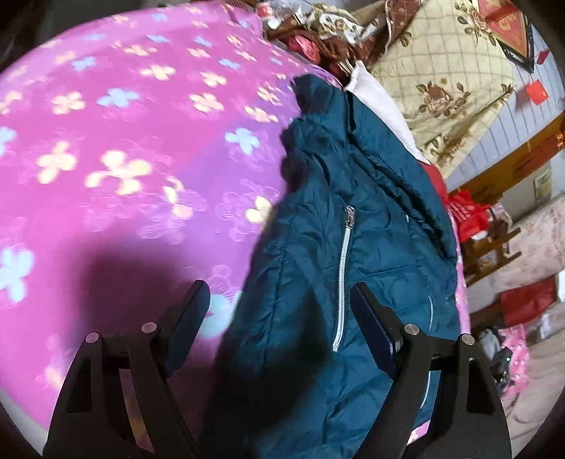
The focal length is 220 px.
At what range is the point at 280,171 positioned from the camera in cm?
21.9

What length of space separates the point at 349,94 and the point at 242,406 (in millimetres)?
401

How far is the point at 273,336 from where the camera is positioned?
111mm

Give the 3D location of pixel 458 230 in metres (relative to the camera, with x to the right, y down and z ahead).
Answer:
(1.138, 0.000, 1.039)

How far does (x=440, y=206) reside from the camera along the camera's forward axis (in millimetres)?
365

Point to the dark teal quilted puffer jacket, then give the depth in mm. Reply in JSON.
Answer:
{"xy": [338, 226], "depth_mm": 197}

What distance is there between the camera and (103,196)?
0.108 meters

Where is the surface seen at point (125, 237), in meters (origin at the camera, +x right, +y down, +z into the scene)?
(-0.094, 0.004, 0.109)

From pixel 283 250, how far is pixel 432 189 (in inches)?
14.83

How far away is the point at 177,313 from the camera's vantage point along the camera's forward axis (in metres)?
0.077

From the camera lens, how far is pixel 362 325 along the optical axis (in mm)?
89

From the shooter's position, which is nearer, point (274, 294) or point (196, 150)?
point (274, 294)

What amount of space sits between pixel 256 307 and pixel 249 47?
513mm

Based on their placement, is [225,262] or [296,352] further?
[225,262]

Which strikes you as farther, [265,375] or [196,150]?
[196,150]

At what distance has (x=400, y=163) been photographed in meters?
0.305

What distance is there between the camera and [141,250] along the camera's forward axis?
0.370 feet

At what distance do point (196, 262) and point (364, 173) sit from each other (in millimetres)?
224
